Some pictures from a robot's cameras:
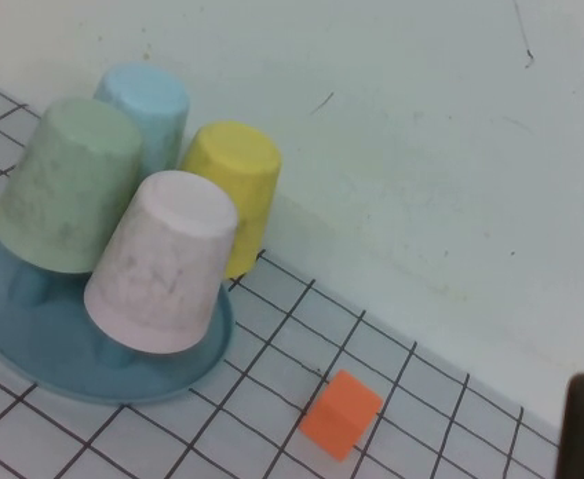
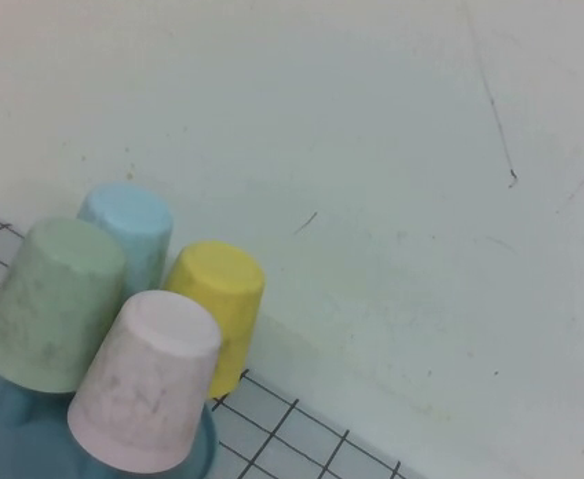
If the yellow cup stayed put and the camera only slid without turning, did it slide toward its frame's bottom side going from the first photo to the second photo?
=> No
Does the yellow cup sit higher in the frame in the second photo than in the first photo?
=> No
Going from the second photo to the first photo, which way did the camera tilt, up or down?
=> Down
